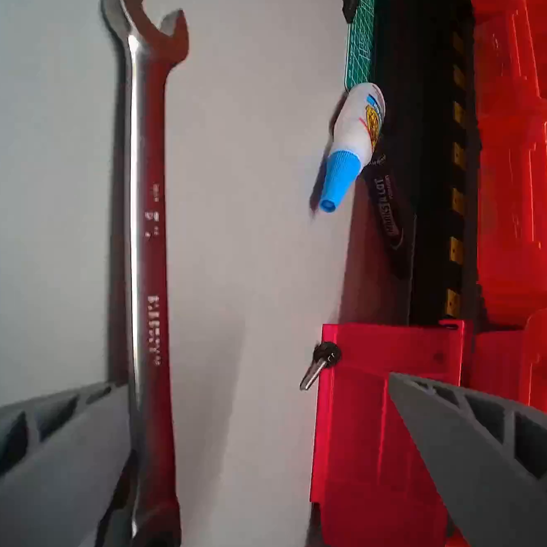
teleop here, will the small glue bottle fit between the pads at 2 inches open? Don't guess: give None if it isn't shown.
Yes.
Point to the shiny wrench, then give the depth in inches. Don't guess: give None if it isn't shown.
<144, 265>, 4.2 inches
